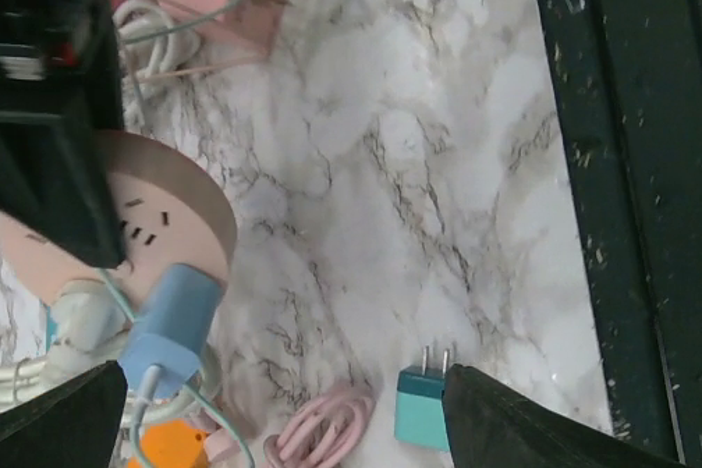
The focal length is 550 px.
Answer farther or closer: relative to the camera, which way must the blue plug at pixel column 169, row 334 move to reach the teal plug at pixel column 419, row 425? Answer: farther
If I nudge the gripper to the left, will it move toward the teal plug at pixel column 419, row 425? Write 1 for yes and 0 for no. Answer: 0
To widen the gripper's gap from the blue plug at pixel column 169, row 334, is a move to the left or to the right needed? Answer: right
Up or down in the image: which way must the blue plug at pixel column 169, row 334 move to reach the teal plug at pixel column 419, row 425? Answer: down
